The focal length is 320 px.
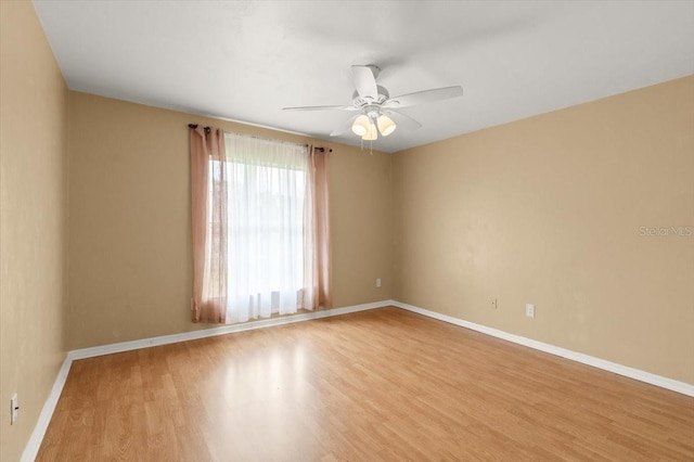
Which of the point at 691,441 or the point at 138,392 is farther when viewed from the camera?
the point at 138,392

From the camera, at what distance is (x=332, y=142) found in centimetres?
470

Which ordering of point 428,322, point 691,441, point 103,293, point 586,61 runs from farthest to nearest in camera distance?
1. point 428,322
2. point 103,293
3. point 586,61
4. point 691,441

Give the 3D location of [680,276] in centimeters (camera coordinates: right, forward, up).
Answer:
(268, 260, -36)

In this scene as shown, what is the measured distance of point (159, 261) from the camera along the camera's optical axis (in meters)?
3.43

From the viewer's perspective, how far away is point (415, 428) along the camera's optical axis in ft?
6.54

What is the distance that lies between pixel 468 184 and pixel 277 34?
3015 mm

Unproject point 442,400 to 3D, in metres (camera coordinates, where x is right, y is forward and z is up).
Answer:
(0.69, 2.33, -1.23)

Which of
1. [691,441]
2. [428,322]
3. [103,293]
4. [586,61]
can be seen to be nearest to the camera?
[691,441]

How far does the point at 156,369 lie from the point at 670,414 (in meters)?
3.91

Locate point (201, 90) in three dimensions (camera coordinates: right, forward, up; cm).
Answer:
(-135, 299, 130)

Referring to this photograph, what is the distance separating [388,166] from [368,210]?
0.88 metres

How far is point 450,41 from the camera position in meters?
2.17

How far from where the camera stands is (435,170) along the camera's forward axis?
15.2 ft

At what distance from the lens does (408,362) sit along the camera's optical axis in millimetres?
3020

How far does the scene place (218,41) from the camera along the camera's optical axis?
7.19ft

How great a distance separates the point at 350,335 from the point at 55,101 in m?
3.44

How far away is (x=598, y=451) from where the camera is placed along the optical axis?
180 cm

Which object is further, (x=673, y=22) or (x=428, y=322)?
(x=428, y=322)

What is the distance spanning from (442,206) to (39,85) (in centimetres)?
417

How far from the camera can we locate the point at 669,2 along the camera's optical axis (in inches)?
69.8

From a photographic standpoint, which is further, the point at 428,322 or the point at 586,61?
the point at 428,322

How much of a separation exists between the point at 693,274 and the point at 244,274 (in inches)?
165
